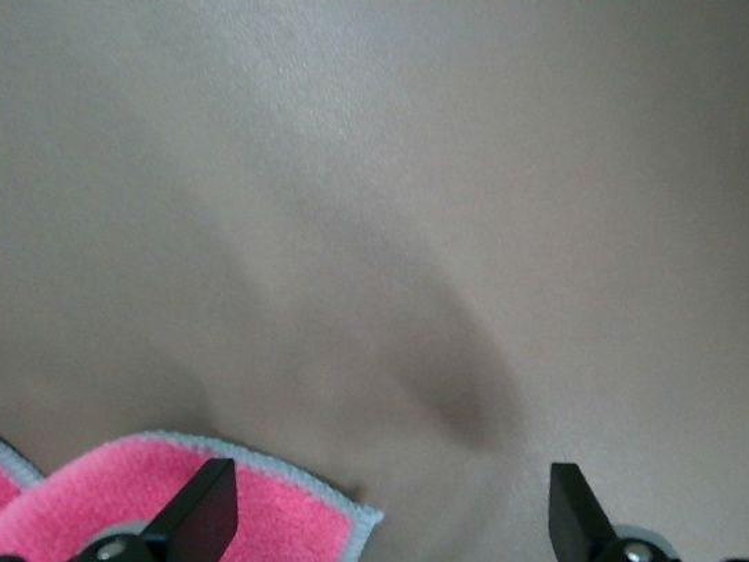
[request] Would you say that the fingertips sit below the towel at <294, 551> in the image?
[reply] No.
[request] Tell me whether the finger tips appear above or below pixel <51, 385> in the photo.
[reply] Below.
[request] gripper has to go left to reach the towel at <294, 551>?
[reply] Yes.
